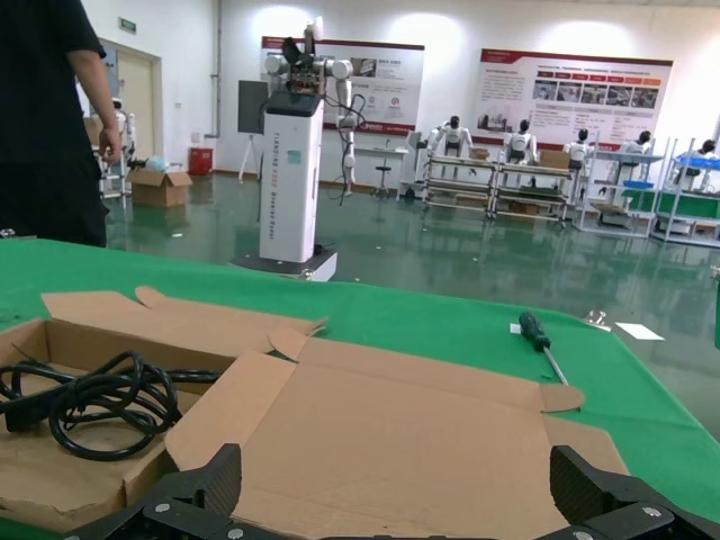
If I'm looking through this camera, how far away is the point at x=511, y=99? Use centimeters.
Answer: 617.4 cm or so.
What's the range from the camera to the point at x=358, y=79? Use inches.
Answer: It's about 252.0 in away.
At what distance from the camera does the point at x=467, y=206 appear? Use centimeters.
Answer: 633.4 cm, roughly.
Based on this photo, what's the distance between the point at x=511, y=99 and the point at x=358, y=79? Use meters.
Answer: roughly 2.201 m
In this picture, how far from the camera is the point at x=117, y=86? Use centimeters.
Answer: The camera is 567.3 cm from the point at x=117, y=86.
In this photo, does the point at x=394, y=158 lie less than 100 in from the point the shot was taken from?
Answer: no
